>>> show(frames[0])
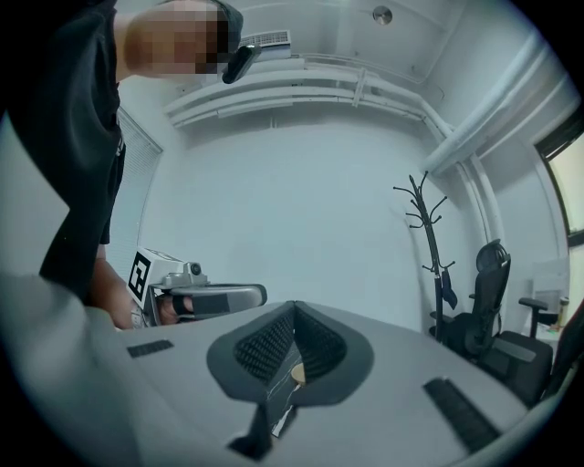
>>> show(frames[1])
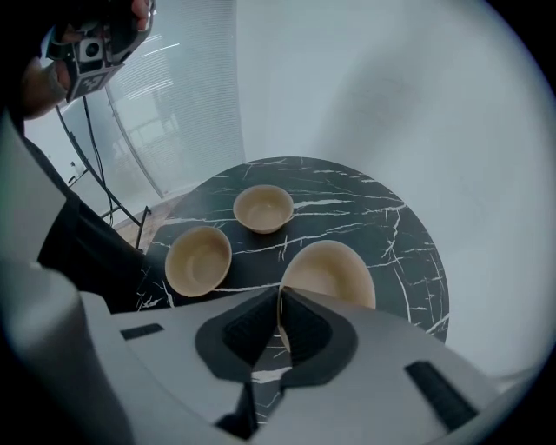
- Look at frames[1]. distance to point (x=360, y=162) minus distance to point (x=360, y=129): 7 centimetres
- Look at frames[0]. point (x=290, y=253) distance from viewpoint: 102 centimetres
